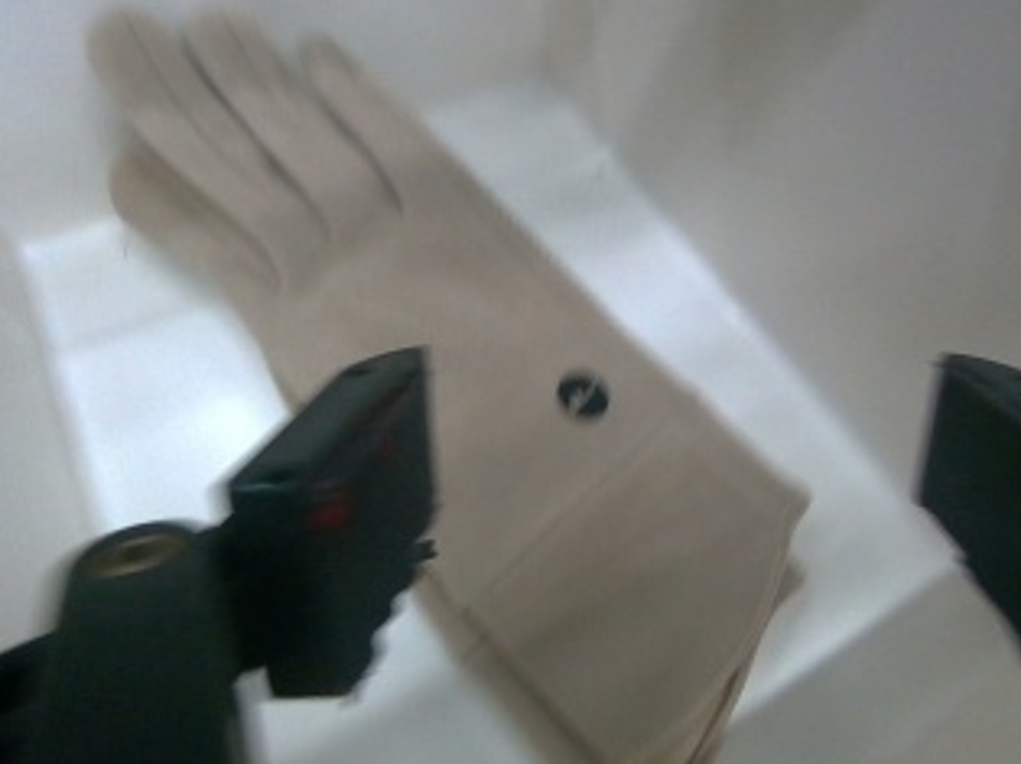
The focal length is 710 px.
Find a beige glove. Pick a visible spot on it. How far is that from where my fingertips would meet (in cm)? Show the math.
Where the fingertips would meet: at (675, 421), depth ≈ 11.4 cm
Beige glove: at (463, 388), depth ≈ 19.3 cm
Ahead = object depth - fingertip depth = 19.3 - 11.4 = 7.9 cm
Right of the fingertips ≈ -5.1 cm
Down from the fingertips ≈ -0.4 cm
Straight-line distance = √(ahead² + right² + down²) = √(7.9² + (-5.1)² + (-0.4)²) = 9.4 cm
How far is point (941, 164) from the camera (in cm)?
16.4
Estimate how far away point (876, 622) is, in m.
0.20
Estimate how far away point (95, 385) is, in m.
0.21
